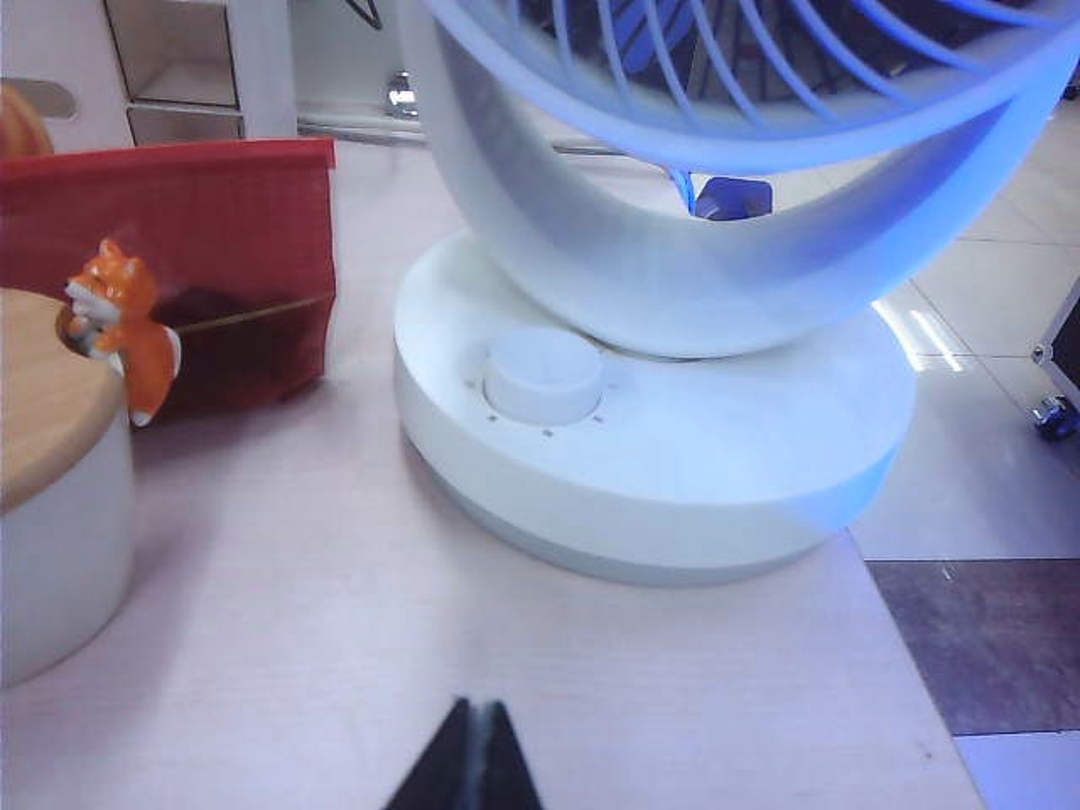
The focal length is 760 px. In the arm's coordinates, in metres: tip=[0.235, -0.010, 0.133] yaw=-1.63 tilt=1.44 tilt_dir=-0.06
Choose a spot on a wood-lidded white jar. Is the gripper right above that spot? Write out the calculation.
Wood-lidded white jar: at (59, 481)
Going straight down, the gripper lands: below the image
Gap right in the image ≈ -0.107 m
Gap up in the image ≈ 0.081 m
Image right, in the arm's axes = (cos(yaw), sin(yaw)) = (cos(-1.63), sin(-1.63)) = (-0.059, -0.998)
Image up, in the arm's axes = (-sin(yaw), cos(yaw)) = (0.998, -0.059)
Move = gap right · image right + gap up · image up = -0.107 · (-0.059, -0.998) + 0.081 · (0.998, -0.059) = (0.087, 0.102) m
Target = tip + move = (0.235, -0.010) + (0.087, 0.102) = (0.322, 0.092) m
Length of the move = √(0.087² + 0.102²) = 0.134 m
Lined up (within 0.02 m)? 0.134 ≥ 0.02, so no
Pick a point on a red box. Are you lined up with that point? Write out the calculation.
Red box: at (205, 253)
Going straight down, the gripper lands: below the image
Gap right in the image ≈ -0.118 m
Gap up in the image ≈ 0.201 m
Image right, in the arm's axes = (cos(yaw), sin(yaw)) = (cos(-1.63), sin(-1.63)) = (-0.059, -0.998)
Image up, in the arm's axes = (-sin(yaw), cos(yaw)) = (0.998, -0.059)
Move = gap right · image right + gap up · image up = -0.118 · (-0.059, -0.998) + 0.201 · (0.998, -0.059) = (0.208, 0.106) m
Target = tip + move = (0.235, -0.010) + (0.208, 0.106) = (0.443, 0.096) m
Length of the move = √(0.208² + 0.106²) = 0.233 m
Lined up (within 0.02 m)? 0.233 ≥ 0.02, so no
